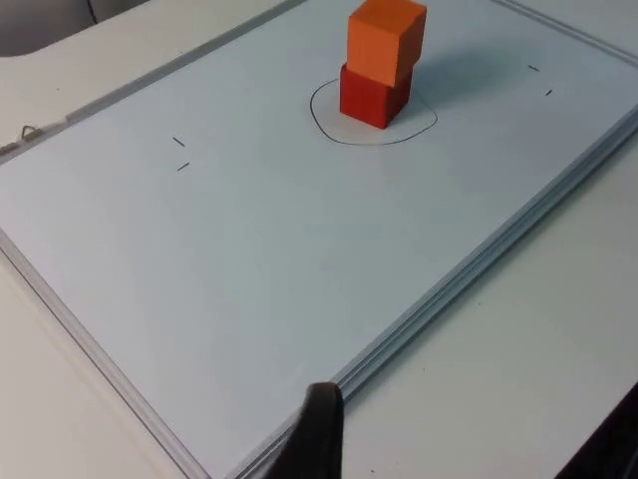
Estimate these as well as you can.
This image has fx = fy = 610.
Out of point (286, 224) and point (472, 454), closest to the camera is point (472, 454).
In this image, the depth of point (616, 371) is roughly 16.7 inches.
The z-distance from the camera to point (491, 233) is 19.6 inches.
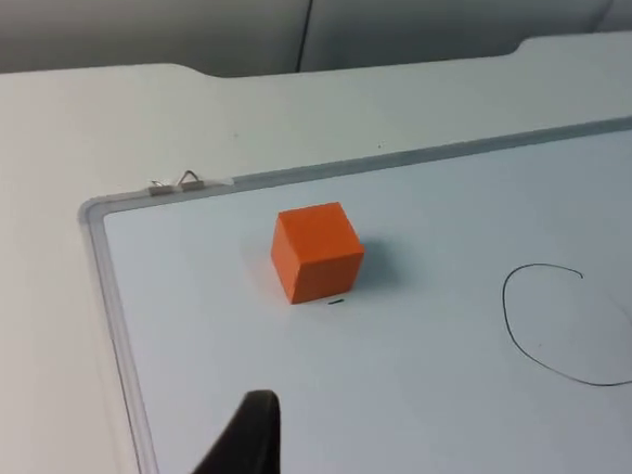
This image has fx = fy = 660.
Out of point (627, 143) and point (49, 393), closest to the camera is point (49, 393).
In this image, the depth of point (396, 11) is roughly 29.7 inches.
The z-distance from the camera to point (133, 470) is 15.8 inches.
